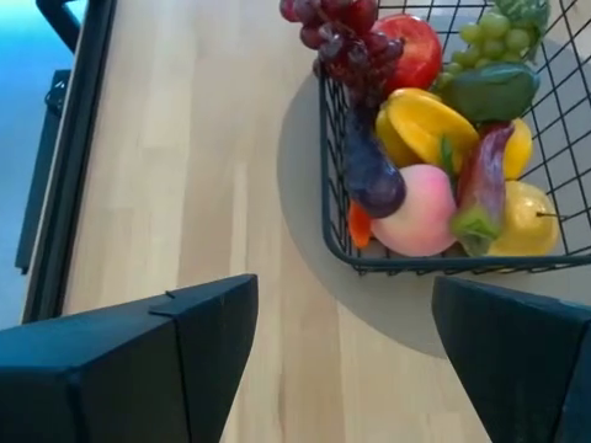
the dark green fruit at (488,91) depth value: 13 inches
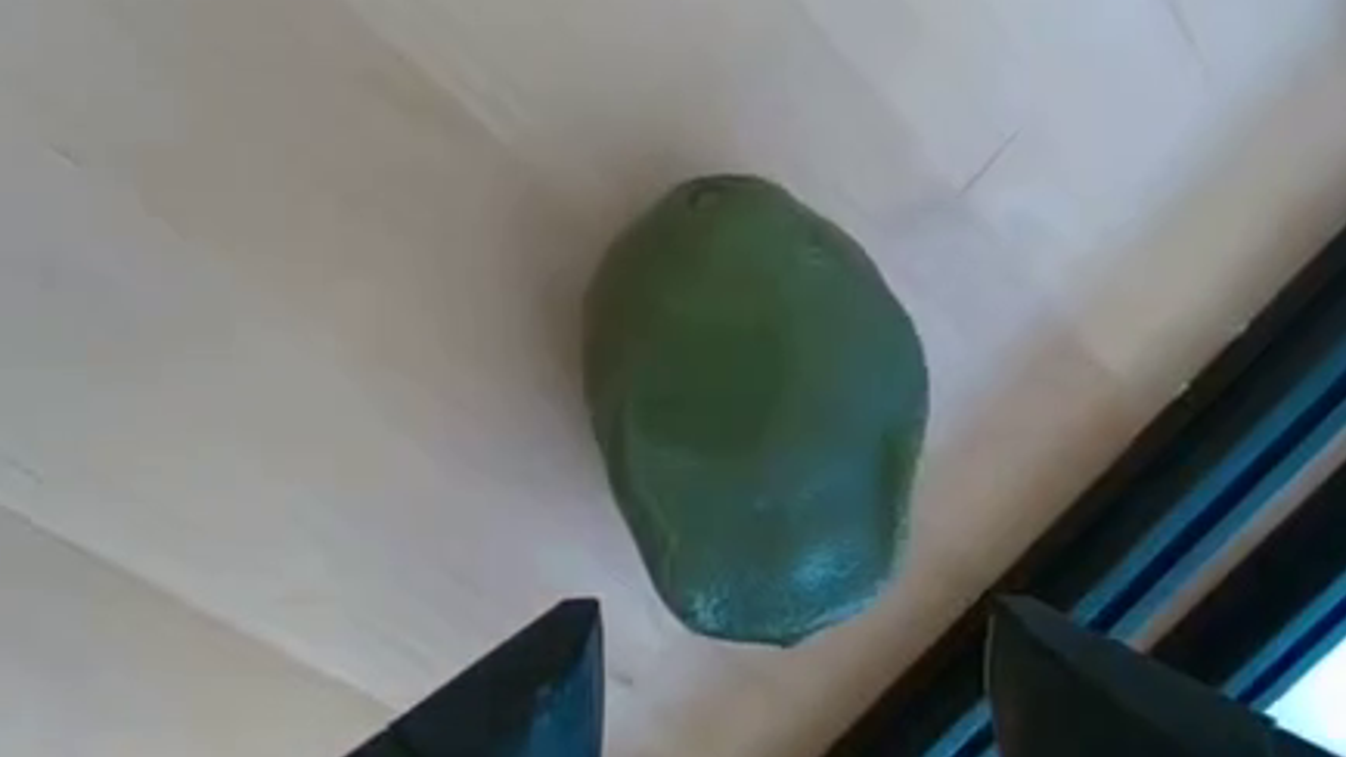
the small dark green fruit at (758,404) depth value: 5 inches
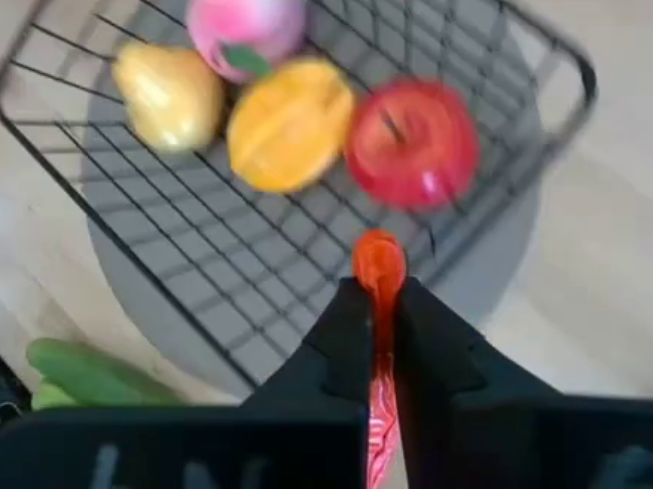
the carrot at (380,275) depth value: 4 inches
